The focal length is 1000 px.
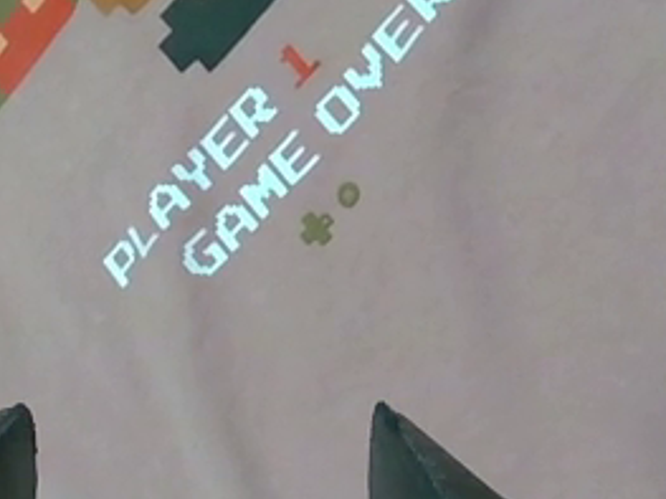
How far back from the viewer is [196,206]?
0.317 m

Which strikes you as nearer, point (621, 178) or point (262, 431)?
point (621, 178)

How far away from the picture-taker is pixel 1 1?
0.350 meters

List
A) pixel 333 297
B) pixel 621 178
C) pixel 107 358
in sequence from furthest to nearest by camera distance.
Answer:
pixel 107 358 → pixel 333 297 → pixel 621 178

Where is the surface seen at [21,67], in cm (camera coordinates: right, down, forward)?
(-11.0, -6.4, 34.5)

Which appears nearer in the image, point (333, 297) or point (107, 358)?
point (333, 297)

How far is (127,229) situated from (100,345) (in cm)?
4.0

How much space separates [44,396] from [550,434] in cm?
16.9

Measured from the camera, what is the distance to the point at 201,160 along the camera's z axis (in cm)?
31.7

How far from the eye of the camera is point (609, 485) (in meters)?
0.268

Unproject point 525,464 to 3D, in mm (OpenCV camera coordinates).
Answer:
(52, 59, 276)

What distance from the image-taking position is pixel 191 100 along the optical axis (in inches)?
12.60

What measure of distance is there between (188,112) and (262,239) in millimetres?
49

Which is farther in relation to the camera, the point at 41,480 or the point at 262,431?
the point at 41,480

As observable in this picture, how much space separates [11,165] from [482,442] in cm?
18.7

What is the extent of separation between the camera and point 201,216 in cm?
31.6

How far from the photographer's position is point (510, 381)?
0.914 feet

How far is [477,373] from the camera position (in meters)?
0.282

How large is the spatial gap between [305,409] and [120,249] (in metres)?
0.083

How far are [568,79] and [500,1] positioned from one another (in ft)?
0.098

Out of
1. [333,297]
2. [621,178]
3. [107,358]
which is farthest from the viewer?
[107,358]

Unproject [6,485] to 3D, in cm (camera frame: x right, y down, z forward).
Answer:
(-4.2, 3.1, 12.4)

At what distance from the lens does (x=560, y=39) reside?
281 mm
